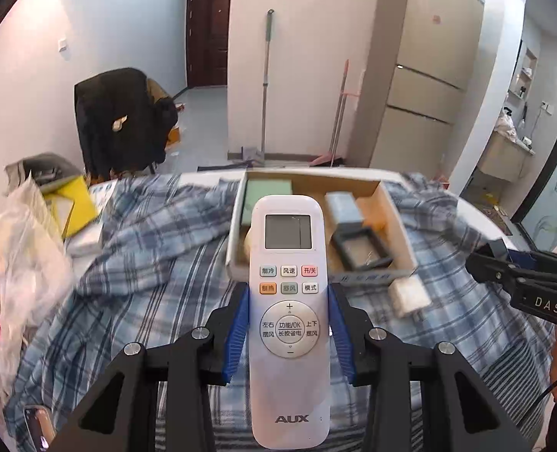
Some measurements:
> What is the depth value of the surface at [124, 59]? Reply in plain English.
The depth is 1.60 meters.
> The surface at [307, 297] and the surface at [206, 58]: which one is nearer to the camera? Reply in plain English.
The surface at [307, 297].
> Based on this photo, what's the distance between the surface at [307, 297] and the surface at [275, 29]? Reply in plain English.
It's about 1.64 meters.
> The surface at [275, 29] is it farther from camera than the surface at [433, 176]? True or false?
False.
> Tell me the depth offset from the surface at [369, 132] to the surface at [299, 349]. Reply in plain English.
Looks like -1.22 meters.
